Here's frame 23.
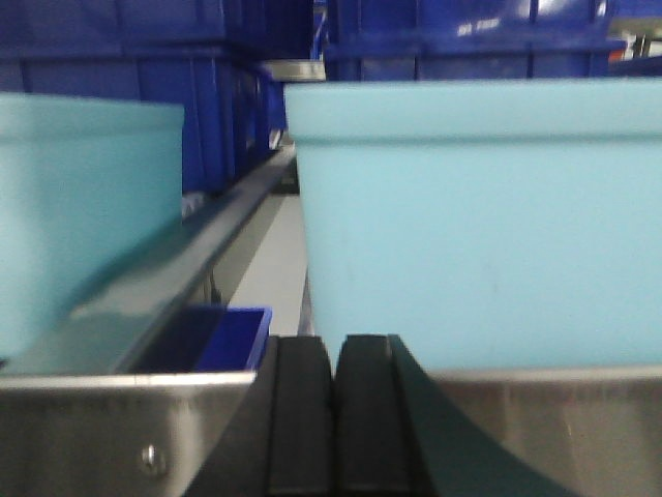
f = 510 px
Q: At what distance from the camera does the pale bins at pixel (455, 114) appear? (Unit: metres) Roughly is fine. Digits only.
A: 0.18
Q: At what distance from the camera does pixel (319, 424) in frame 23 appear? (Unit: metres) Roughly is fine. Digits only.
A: 0.08
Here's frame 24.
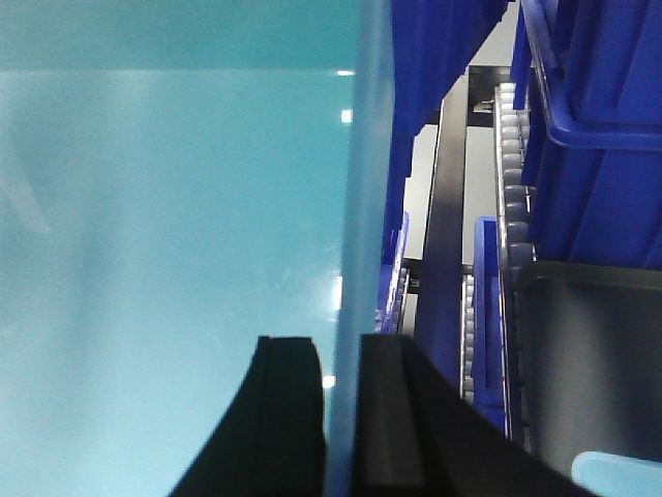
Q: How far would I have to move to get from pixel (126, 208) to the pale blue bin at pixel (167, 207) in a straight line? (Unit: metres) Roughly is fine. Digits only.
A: 0.02
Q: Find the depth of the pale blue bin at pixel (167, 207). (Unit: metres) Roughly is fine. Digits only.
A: 0.21
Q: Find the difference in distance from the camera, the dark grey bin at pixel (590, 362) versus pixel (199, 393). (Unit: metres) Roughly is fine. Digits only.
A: 0.23
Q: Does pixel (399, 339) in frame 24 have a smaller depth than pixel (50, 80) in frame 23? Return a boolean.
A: true
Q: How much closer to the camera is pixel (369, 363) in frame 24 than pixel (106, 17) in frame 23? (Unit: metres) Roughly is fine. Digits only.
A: 0.47
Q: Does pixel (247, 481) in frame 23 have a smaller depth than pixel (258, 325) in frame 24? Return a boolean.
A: true
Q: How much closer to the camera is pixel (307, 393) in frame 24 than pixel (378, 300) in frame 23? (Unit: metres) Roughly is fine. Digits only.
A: 0.13
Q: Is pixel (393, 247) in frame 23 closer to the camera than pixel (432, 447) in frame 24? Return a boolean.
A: false
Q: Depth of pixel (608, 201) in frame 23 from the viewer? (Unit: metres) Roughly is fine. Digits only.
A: 0.20
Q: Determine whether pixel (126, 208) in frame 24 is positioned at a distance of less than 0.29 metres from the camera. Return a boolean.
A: true
